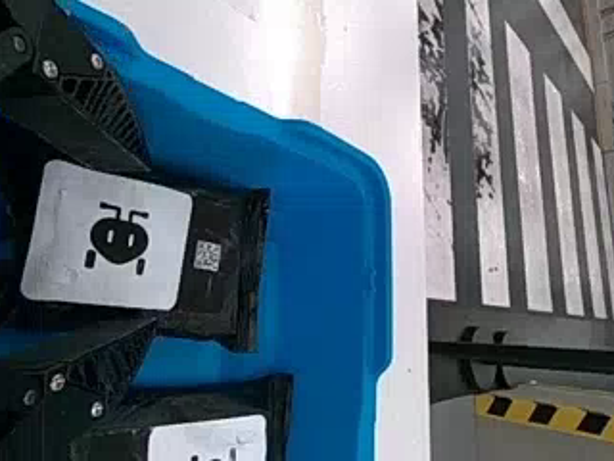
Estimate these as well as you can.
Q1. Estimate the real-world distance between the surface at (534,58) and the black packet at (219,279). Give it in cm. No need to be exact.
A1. Around 431 centimetres.

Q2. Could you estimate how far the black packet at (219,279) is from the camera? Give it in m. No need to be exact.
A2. About 0.22 metres from the camera.

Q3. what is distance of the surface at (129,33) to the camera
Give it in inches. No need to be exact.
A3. Estimated at 6 inches.

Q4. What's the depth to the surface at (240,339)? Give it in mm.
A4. Looks like 222 millimetres.

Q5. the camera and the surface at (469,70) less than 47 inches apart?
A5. No

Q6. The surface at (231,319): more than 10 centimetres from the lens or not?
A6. Yes

